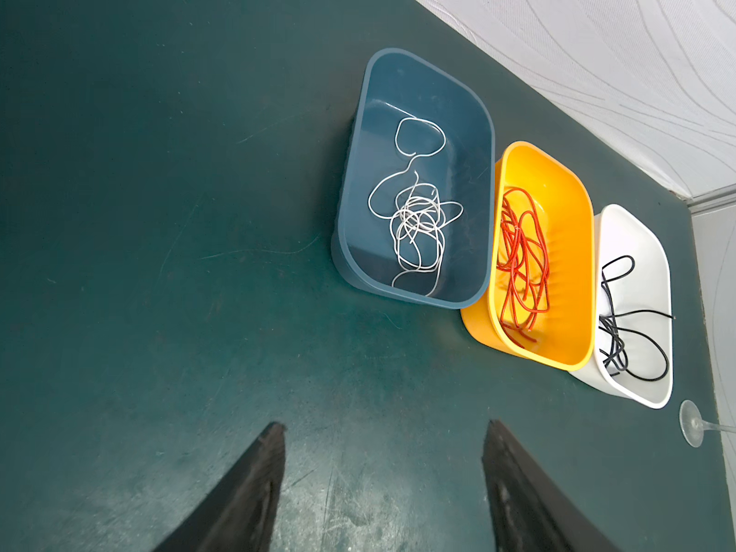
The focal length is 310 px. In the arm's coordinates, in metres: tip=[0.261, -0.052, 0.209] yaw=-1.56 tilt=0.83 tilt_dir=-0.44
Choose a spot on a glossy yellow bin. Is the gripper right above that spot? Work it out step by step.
Glossy yellow bin: at (527, 169)
Spot straight below the gripper: (285, 386)
Gap right in the picture ~ 0.288 m
Gap up in the picture ~ 0.248 m
Picture right, in the arm's axes = (cos(yaw), sin(yaw)) = (cos(-1.56), sin(-1.56)) = (0.011, -1.000)
Picture up, in the arm's axes = (-sin(yaw), cos(yaw)) = (1.000, 0.011)
Move = gap right * picture right + gap up * picture up = 0.288 * (0.011, -1.000) + 0.248 * (1.000, 0.011) = (0.251, -0.285) m
Goal = tip + move = (0.261, -0.052) + (0.251, -0.285) = (0.512, -0.337) m
Length of the move = sqrt(0.251**2 + (-0.285)**2) = 0.380 m
Lined up (within 0.02 m)? 0.380 >= 0.02, so no
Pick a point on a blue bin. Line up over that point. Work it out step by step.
Blue bin: at (405, 89)
Spot straight below the gripper: (285, 386)
Gap right in the picture ~ 0.104 m
Gap up in the picture ~ 0.300 m
Picture right, in the arm's axes = (cos(yaw), sin(yaw)) = (cos(-1.56), sin(-1.56)) = (0.011, -1.000)
Picture up, in the arm's axes = (-sin(yaw), cos(yaw)) = (1.000, 0.011)
Move = gap right * picture right + gap up * picture up = 0.104 * (0.011, -1.000) + 0.300 * (1.000, 0.011) = (0.301, -0.101) m
Goal = tip + move = (0.261, -0.052) + (0.301, -0.101) = (0.562, -0.153) m
Length of the move = sqrt(0.301**2 + (-0.101)**2) = 0.317 m
Lined up already (within 0.02 m)? 0.317 >= 0.02, so no
